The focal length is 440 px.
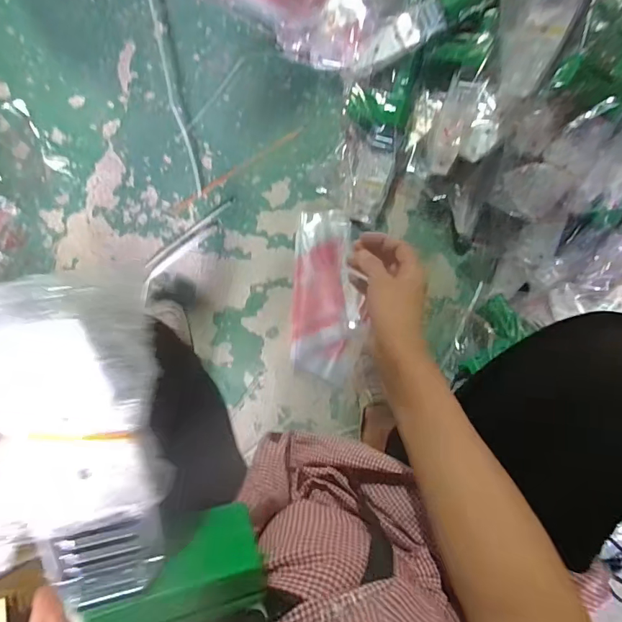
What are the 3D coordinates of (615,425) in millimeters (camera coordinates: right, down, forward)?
(275, 103, 393)

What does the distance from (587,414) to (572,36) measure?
0.522 meters

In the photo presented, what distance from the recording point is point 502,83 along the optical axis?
65.5 centimetres

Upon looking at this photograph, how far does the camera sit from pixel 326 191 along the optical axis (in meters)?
0.782

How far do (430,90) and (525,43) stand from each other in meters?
0.164

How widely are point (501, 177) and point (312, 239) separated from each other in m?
0.323

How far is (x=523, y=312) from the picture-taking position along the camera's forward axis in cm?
78.1

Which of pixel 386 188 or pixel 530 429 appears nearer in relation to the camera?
pixel 530 429

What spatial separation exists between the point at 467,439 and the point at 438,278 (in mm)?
501

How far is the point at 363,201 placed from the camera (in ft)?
2.553

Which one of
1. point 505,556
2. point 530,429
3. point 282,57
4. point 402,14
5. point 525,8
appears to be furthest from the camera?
point 282,57

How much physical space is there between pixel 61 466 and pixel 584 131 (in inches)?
29.74

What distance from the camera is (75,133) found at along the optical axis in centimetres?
74.4

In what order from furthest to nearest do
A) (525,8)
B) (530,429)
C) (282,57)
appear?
1. (282,57)
2. (525,8)
3. (530,429)

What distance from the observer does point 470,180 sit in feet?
2.411

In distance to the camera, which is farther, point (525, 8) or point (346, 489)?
point (525, 8)

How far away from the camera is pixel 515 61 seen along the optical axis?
2.090ft

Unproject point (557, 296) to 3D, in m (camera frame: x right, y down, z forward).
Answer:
(0.430, -0.026, 0.761)

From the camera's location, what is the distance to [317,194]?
78.3cm

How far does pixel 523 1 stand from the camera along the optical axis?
61.2 cm

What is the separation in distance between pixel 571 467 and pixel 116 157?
789mm

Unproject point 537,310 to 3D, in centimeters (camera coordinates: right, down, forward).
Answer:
(40.0, -0.1, 77.0)
